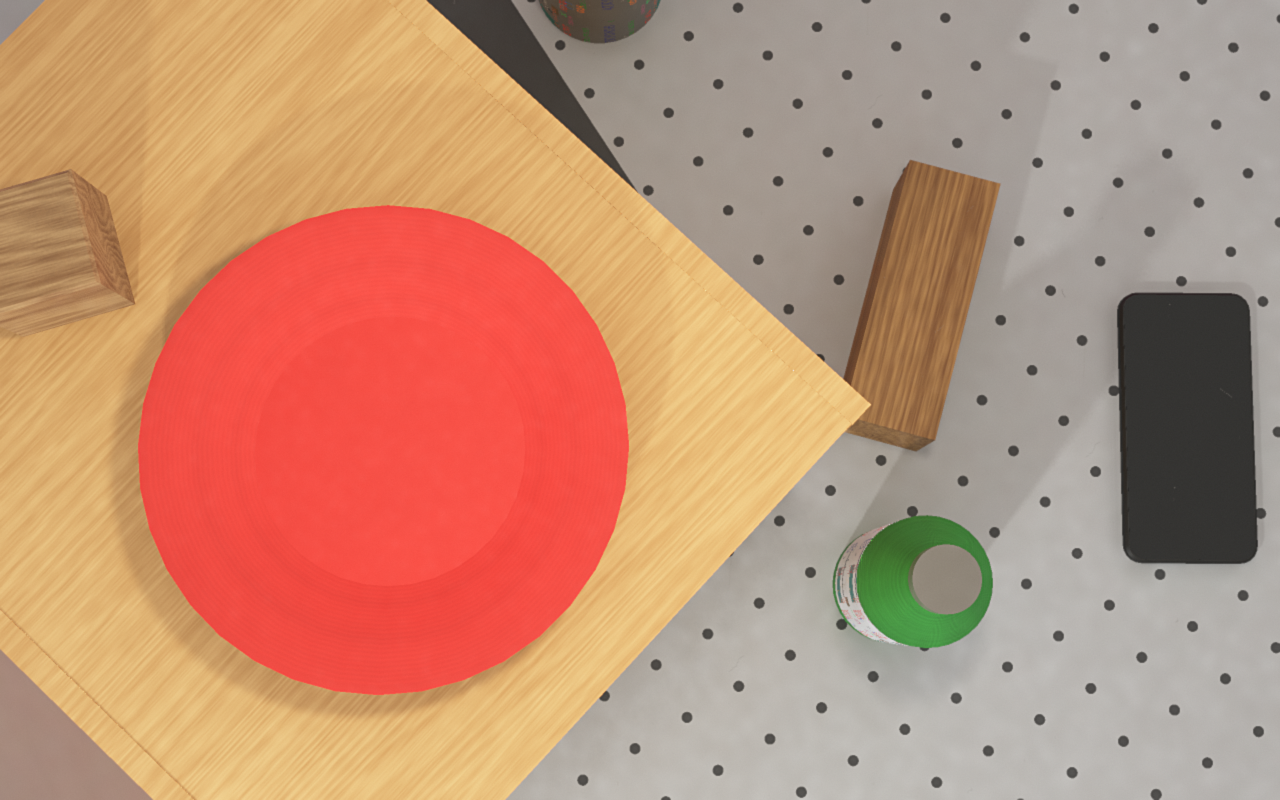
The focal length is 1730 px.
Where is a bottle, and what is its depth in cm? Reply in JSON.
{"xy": [914, 582], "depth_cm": 74.5}
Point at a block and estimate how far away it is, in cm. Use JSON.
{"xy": [918, 302], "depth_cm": 87.9}
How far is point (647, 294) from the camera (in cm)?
61.6
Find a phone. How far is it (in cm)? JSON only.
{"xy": [1186, 428], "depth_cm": 92.6}
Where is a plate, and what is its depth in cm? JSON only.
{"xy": [383, 450], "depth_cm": 60.6}
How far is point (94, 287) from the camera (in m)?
0.579
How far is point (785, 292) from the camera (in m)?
0.944
